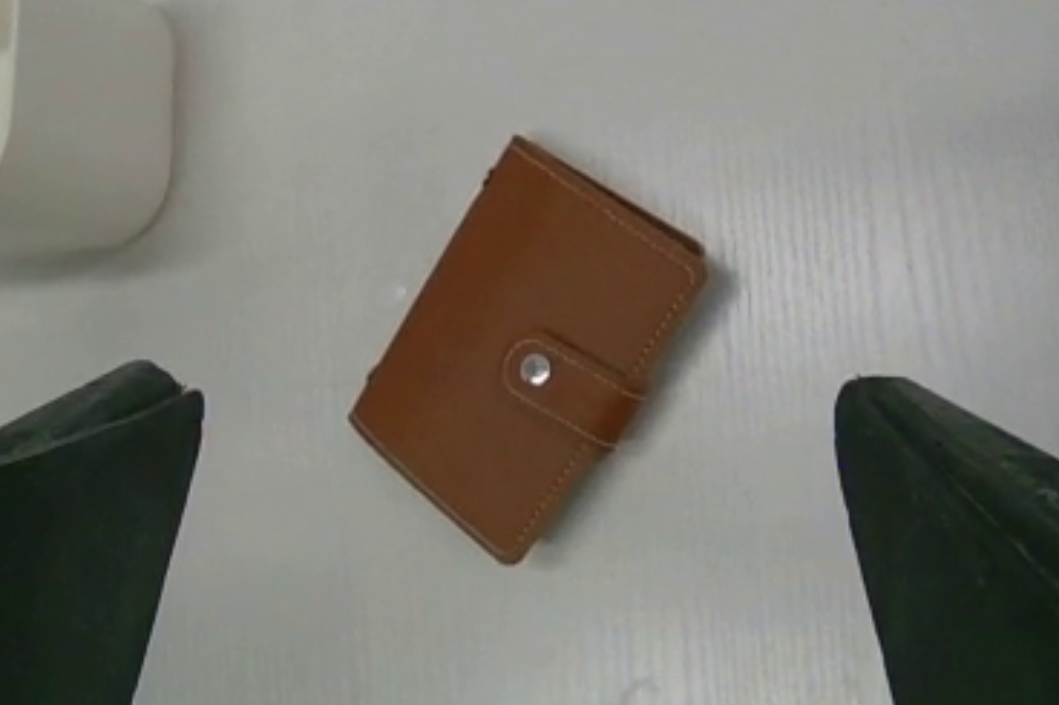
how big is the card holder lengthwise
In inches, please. around 4in
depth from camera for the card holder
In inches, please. The card holder sits about 13in away.
